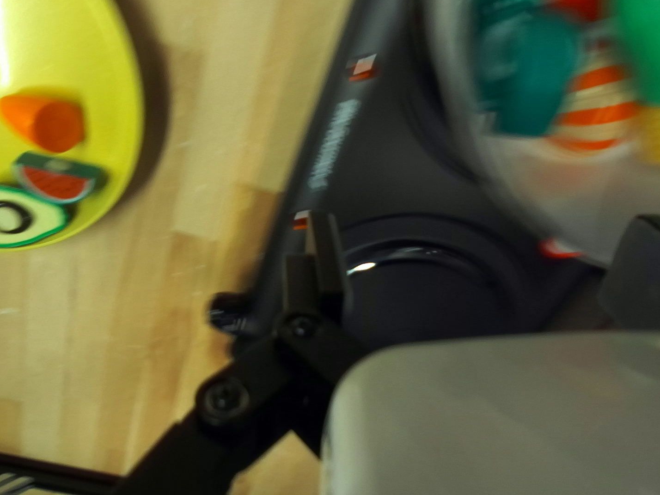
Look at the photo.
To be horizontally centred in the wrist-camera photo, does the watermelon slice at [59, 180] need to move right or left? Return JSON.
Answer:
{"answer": "right"}
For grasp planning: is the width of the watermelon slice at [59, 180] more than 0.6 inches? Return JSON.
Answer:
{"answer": true}
